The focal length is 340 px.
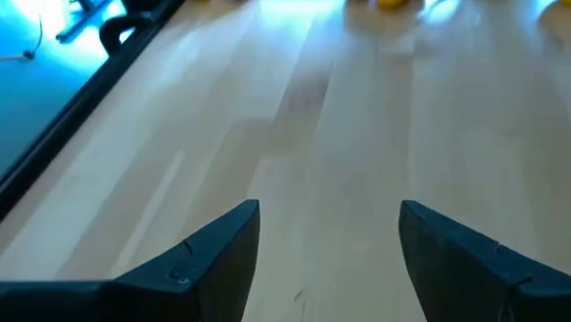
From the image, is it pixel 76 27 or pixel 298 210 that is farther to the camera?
pixel 76 27

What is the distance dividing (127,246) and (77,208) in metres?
0.081

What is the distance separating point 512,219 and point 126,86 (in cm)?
45.7

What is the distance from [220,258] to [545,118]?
35.4 centimetres

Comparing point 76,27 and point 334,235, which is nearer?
point 334,235

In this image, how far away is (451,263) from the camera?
0.242 ft

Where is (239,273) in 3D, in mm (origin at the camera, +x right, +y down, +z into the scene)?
(-11, 27, 83)

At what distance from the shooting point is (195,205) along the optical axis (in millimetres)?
319

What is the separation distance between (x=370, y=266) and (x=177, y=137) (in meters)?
0.245

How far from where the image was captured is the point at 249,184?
32.2 cm

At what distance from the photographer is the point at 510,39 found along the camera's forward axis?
38.1cm

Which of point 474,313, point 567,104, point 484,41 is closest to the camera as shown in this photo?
point 474,313

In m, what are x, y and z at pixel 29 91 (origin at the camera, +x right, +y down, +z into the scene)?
(-1.502, -0.412, 2.053)

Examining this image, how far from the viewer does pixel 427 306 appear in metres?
0.087

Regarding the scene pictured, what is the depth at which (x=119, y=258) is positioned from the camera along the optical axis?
0.981 ft

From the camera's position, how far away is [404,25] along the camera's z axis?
433 mm

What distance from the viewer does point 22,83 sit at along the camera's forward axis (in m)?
2.117

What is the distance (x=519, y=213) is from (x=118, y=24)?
1.803ft

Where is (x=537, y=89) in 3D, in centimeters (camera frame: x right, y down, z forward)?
(25.4, -7.2, 32.8)

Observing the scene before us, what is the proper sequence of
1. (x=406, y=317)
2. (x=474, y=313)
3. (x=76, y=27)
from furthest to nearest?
(x=76, y=27) → (x=406, y=317) → (x=474, y=313)

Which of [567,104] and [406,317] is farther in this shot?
[567,104]

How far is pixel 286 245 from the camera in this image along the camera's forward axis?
0.277 meters

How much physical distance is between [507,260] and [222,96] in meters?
0.377
